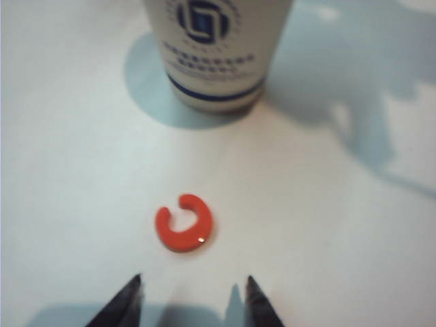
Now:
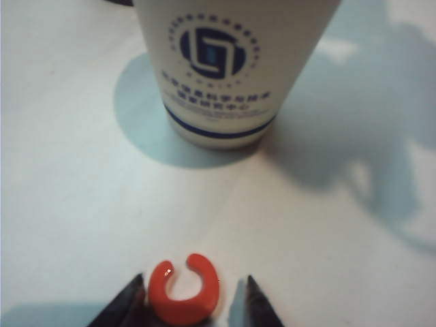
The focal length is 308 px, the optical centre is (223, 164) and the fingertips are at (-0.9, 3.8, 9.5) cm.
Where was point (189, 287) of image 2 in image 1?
[186, 221]
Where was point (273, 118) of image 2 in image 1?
[262, 81]
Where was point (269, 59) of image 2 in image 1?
[250, 23]
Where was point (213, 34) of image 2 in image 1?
[201, 4]
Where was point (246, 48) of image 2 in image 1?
[229, 15]
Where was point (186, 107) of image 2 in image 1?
[186, 73]
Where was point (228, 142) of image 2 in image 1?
[224, 105]
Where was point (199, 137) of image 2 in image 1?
[199, 102]
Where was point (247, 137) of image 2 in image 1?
[240, 99]
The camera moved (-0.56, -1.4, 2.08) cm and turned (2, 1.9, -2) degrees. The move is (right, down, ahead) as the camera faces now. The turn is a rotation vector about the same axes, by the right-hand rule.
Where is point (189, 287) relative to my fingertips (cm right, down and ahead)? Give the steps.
Same point in image 1: (186, 221)
Lens distortion: small
Corrected for the turn = (186, 221) rotated by (-2, -1.9, 2) degrees = (173, 231)
Parallax in y = 231 − 287 = -56 px
Pixels from centre = 231 − 164 = 67 px
Depth = (focal length × move down − pixels from centre × move ahead) / parallax = (308 × (-1.4) − 67 × 2.08) / (-56) = (-431.2 − 139.36) / (-56) = -570.56 / (-56) = 10.2 cm
Right of the camera = (x − centre x) × depth / focal length = (189 − 223) × 10.2 / 308 = -1.1 cm
Down from the camera = (y − centre y) × depth / focal length = (287 − 164) × 10.2 / 308 = 4.1 cm
Offset = (right, down, depth) − fingertips = (-1.1, 4.1, 10.2) − (-0.9, 3.8, 9.5) = (-0.2, 0.3, 0.7) cm
Between the fingers? yes
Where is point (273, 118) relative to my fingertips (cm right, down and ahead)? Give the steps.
Same point in image 1: (262, 81)
Lens distortion: small
Corrected for the turn = (262, 81) rotated by (-2, -1.9, 2) degrees = (254, 94)
Parallax in y = 94 − 118 = -24 px
Pixels from centre = 94 − 164 = -70 px
Depth = (focal length × move down − pixels from centre × move ahead) / parallax = (308 × (-1.4) − (-70) × 2.08) / (-24) = (-431.2 − (-145.6)) / (-24) = -285.6 / (-24) = 11.9 cm
Right of the camera = (x − centre x) × depth / focal length = (273 − 223) × 11.9 / 308 = 1.9 cm
Down from the camera = (y − centre y) × depth / focal length = (118 − 164) × 11.9 / 308 = -1.8 cm
Offset = (right, down, depth) − fingertips = (1.9, -1.8, 11.9) − (-0.9, 3.8, 9.5) = (2.8, -5.6, 2.4) cm
Between the fingers? no
